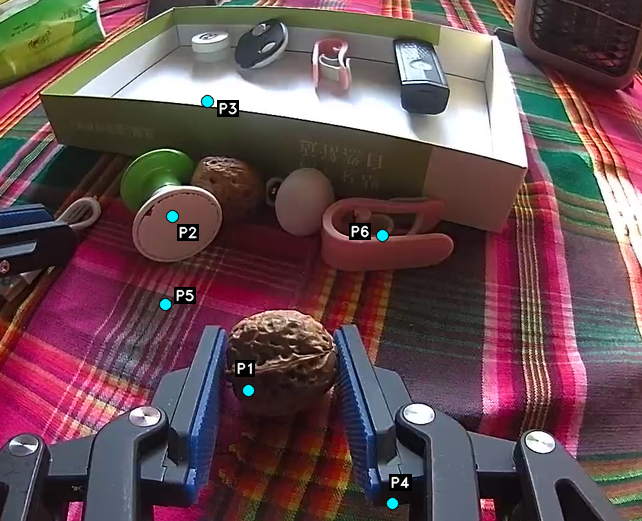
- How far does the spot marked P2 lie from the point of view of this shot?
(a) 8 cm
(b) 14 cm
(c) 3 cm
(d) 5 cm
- b
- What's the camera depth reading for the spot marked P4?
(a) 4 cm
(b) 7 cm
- b
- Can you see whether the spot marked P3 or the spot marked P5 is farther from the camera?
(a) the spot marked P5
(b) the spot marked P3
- b
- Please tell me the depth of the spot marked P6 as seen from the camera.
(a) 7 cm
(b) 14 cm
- b
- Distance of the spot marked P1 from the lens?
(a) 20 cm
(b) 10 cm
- b
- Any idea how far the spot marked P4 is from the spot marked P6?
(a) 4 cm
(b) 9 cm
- b
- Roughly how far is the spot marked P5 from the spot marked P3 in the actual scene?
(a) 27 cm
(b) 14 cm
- b
